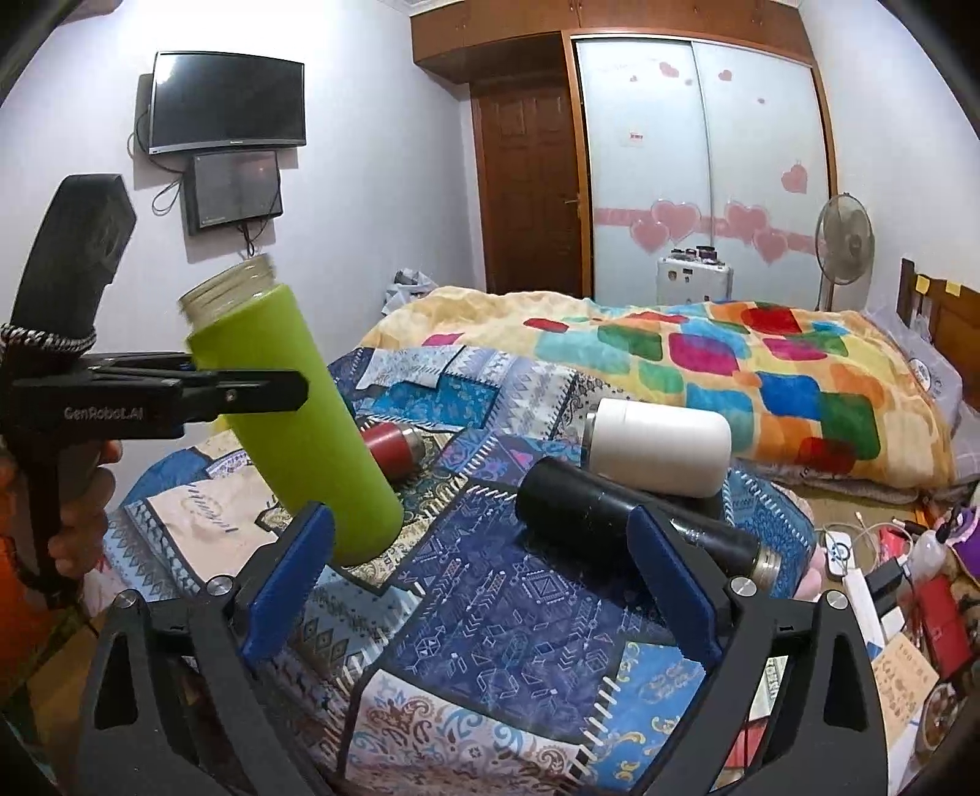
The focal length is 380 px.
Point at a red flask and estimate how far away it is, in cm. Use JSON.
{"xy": [392, 443], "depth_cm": 37.0}
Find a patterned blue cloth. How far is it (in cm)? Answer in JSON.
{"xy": [521, 612], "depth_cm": 23.6}
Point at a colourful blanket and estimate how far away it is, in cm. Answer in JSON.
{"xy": [704, 367], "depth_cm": 66.3}
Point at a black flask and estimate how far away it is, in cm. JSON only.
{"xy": [612, 514], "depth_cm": 24.1}
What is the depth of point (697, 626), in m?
0.065
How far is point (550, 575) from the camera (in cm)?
26.6
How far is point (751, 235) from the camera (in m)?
1.486
